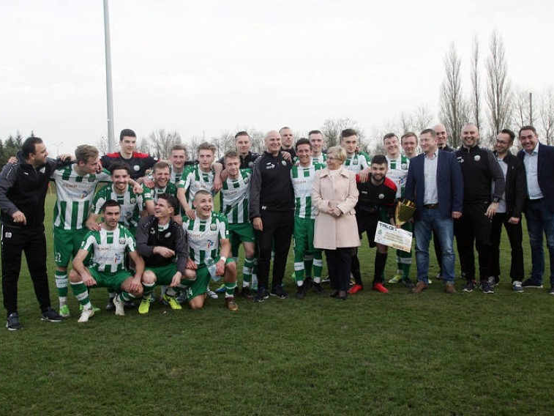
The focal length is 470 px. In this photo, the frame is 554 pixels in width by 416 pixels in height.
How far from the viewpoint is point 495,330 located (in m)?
4.37

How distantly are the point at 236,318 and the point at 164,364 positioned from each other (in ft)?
4.27

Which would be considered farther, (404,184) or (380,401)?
(404,184)

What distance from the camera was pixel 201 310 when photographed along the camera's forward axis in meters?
5.32

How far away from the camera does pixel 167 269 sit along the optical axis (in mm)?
5402

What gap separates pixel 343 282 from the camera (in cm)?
565

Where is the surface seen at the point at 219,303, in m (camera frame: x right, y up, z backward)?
(-0.68, -1.13, -5.60)

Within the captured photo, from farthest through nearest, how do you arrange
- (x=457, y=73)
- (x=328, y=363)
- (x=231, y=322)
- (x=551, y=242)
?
(x=457, y=73), (x=551, y=242), (x=231, y=322), (x=328, y=363)

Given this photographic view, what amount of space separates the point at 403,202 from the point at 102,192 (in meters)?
3.66

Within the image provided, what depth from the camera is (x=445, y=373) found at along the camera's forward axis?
348 centimetres

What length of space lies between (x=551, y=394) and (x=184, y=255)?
365 centimetres

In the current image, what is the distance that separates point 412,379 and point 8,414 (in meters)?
2.69

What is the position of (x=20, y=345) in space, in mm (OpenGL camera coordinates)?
(-2290, -1227, -4211)

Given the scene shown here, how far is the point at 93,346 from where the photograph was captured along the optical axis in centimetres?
418

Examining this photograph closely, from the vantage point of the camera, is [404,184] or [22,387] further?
[404,184]

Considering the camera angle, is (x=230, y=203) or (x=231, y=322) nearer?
(x=231, y=322)

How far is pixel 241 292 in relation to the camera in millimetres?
6136

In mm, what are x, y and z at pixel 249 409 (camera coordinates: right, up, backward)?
(-171, -1269, -2991)

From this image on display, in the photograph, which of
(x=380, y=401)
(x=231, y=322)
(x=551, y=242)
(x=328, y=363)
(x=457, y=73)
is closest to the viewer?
(x=380, y=401)

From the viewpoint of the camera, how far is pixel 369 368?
11.7 ft

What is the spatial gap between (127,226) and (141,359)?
2.31 m

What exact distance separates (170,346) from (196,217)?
181 centimetres

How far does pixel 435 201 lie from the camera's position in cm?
575
